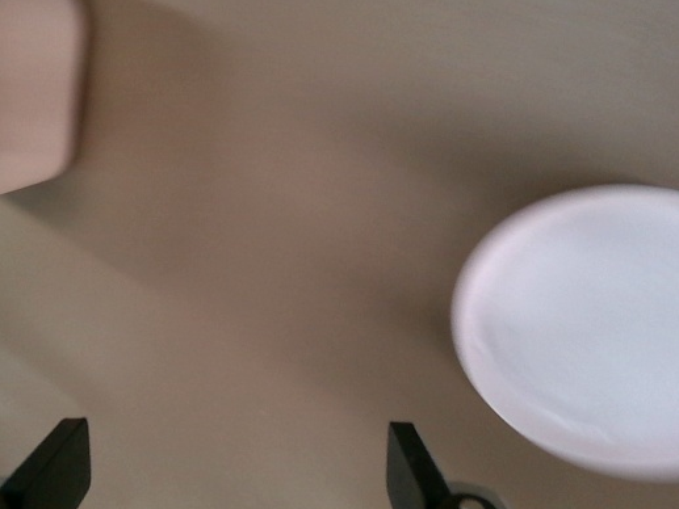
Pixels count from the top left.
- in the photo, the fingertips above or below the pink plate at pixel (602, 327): below
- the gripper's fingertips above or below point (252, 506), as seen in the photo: above
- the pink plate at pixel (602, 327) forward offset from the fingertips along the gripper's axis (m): 0.154
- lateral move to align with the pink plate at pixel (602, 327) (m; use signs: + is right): +0.219
